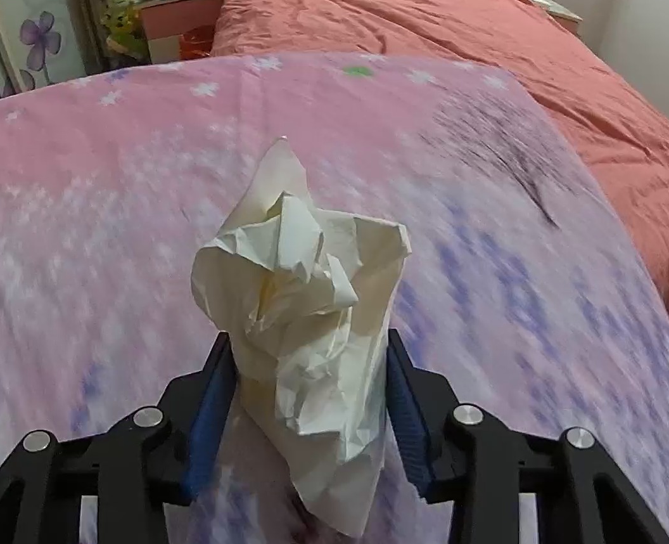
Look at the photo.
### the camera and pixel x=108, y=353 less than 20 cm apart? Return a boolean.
true

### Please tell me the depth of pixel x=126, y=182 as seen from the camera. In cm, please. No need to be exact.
19 cm

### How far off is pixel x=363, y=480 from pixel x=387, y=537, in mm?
28 mm

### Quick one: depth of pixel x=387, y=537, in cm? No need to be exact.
10 cm

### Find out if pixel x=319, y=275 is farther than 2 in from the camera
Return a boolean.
true

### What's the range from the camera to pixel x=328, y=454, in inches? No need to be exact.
4 in

